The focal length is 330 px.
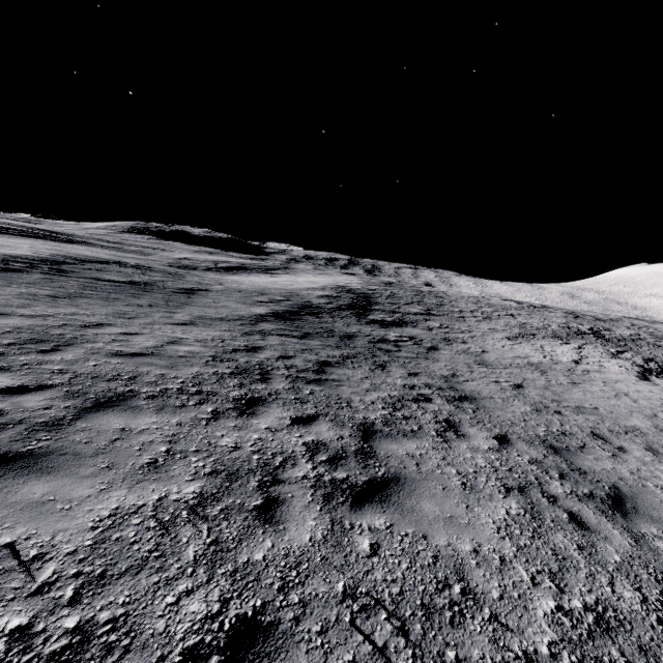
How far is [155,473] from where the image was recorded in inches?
142

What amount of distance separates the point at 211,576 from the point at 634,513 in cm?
599

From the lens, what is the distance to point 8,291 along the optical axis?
10.4m

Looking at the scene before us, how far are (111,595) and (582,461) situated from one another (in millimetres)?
7719

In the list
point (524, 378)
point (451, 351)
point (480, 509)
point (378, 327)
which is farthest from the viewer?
point (378, 327)

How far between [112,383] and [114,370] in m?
0.68

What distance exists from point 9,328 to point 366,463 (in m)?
8.01

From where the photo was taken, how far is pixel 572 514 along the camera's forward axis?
456 centimetres

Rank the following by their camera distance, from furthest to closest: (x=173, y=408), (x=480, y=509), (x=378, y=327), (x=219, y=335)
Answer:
(x=378, y=327) > (x=219, y=335) > (x=173, y=408) > (x=480, y=509)

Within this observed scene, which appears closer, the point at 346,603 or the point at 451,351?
the point at 346,603

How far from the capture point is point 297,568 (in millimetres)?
2830

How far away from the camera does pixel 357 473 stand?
14.6 feet

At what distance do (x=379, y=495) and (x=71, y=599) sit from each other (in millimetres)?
2988

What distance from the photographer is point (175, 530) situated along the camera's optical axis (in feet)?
9.63

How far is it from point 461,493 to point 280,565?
2791 millimetres

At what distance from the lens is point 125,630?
212 centimetres

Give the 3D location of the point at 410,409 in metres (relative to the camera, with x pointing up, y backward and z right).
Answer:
(-1.76, -7.45, 1.78)

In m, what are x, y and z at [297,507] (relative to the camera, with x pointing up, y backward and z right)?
(-1.89, -3.57, -0.36)

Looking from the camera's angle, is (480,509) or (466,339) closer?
(480,509)

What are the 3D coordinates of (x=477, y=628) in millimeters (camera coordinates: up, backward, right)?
(-2369, -2646, 1162)

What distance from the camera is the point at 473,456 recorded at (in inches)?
225

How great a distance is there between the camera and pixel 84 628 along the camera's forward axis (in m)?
2.09

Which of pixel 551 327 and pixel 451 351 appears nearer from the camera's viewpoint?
pixel 451 351
